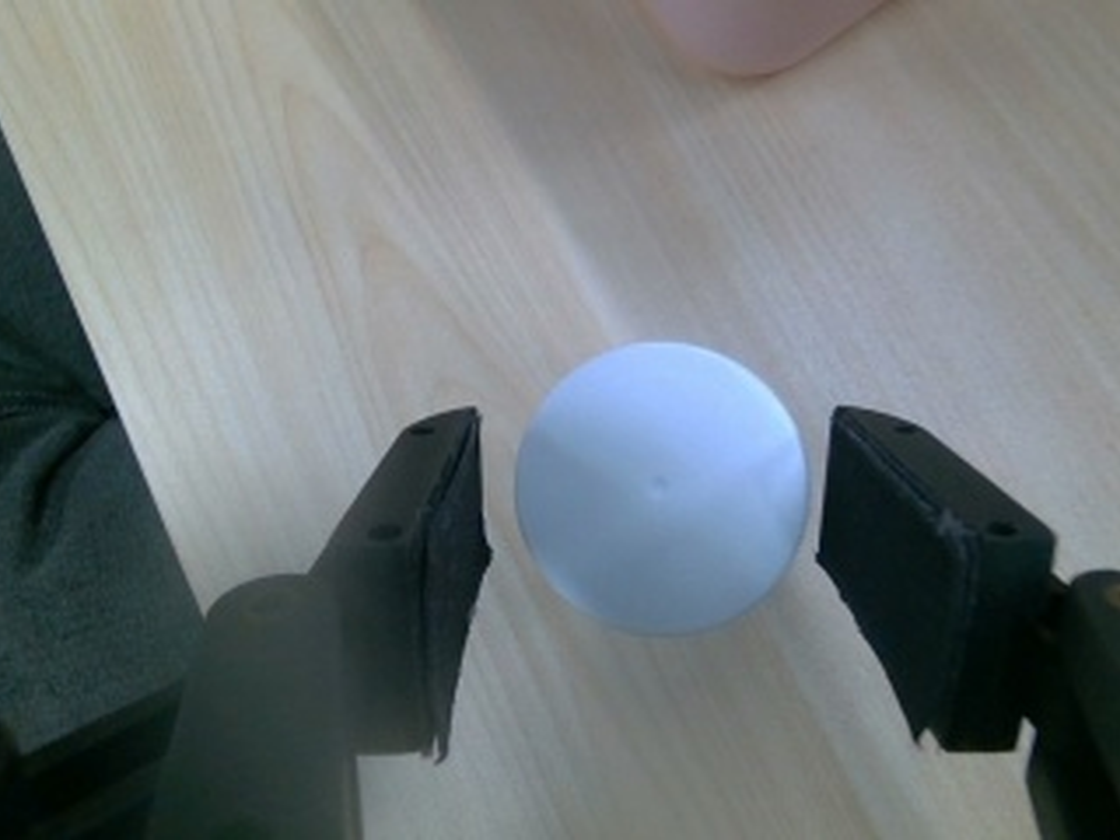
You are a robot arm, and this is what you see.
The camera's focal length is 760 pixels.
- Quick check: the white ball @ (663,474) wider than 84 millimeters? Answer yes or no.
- no
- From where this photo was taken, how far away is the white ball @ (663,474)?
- 88 millimeters
